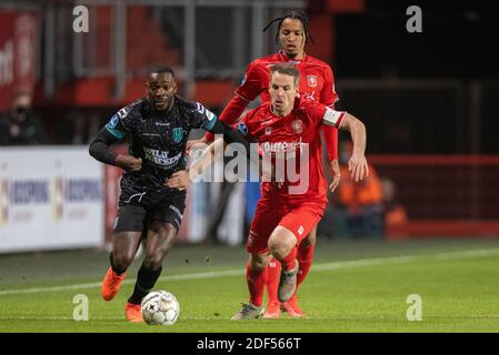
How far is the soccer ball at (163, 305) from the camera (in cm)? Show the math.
Opposite edges: (141, 307), (180, 307)
Actual size: about 29.9 cm
Size in pixels = 180 - 141 = 39 px
Focal length: about 1650 px
Distance from the camera = focal length * actual size / size in pixels = 1650 * 29.9 / 39 = 1265.0 cm
